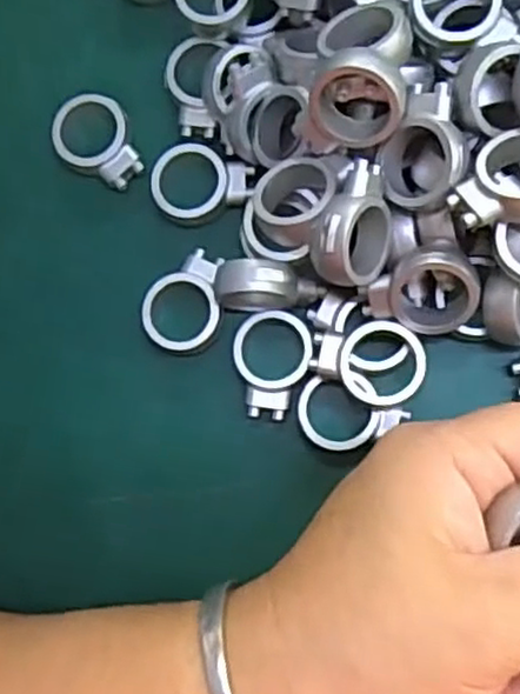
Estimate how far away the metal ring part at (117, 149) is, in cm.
27.0
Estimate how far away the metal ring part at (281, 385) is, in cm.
24.9
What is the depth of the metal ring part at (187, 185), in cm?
26.1
